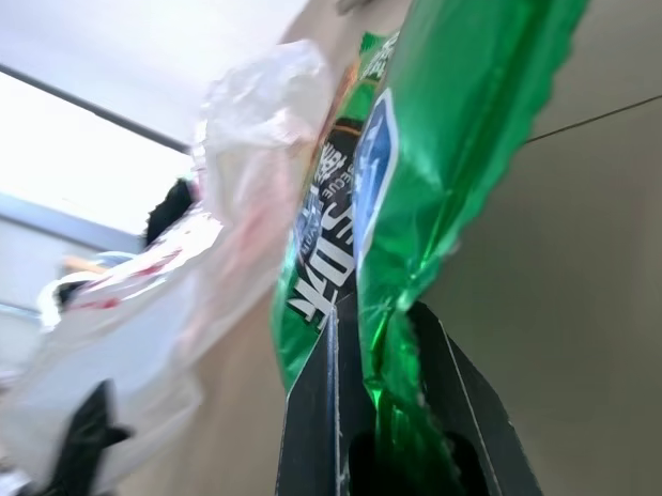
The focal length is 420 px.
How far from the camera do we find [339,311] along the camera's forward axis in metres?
0.074

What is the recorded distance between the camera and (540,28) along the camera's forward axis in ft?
0.208

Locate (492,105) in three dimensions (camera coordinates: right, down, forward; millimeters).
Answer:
(26, -23, 68)

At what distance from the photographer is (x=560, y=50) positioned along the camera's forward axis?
0.066 metres

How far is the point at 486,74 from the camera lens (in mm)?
67

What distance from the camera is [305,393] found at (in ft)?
0.214

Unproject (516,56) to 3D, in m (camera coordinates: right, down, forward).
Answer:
(0.029, -0.030, 0.065)

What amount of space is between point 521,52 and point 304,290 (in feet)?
0.278

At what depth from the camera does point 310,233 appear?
0.129 meters

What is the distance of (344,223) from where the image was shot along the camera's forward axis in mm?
115

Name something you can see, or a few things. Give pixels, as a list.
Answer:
- bag (241, 208)
- packet (432, 187)

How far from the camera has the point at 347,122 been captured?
0.128 meters
